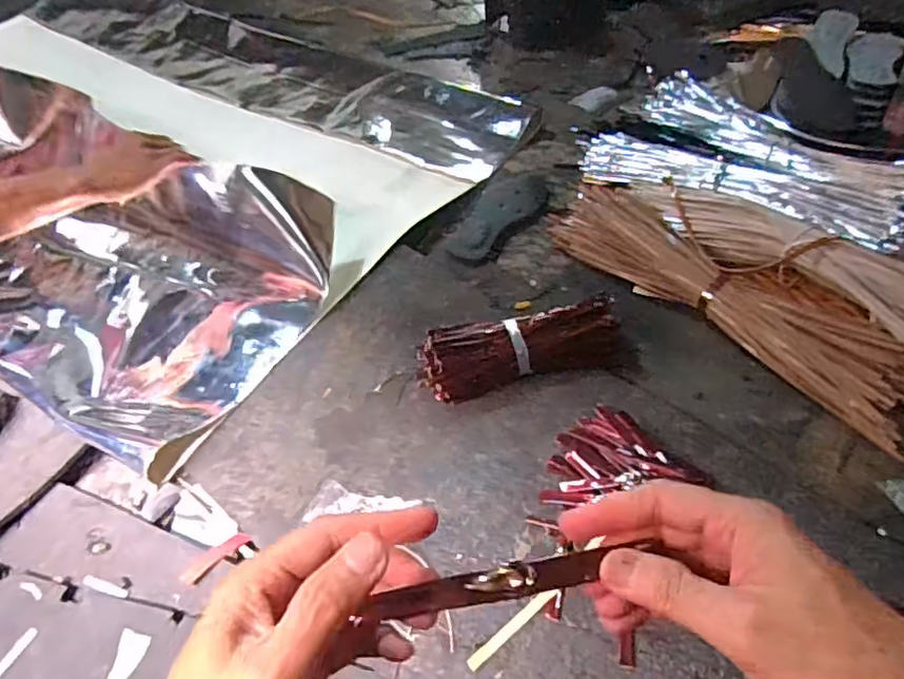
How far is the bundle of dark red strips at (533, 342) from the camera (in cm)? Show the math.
Opposite edges: (419, 371), (619, 330)
Actual span ≈ 25.9 cm
Apparent span = √((619 - 419)² + (371 - 330)²) = 204 px
Focal length ≈ 640 px
Distance from the camera = focal length · actual span / apparent span = 640 · 25.9 / 204 = 81.3 cm
